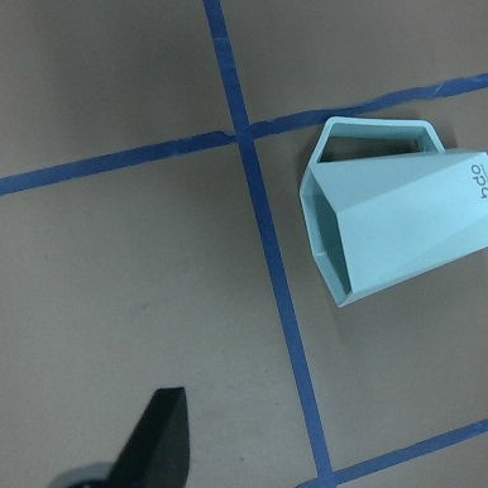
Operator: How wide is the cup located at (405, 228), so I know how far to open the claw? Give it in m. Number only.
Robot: 0.120
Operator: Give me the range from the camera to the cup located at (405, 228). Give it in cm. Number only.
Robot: 31.6
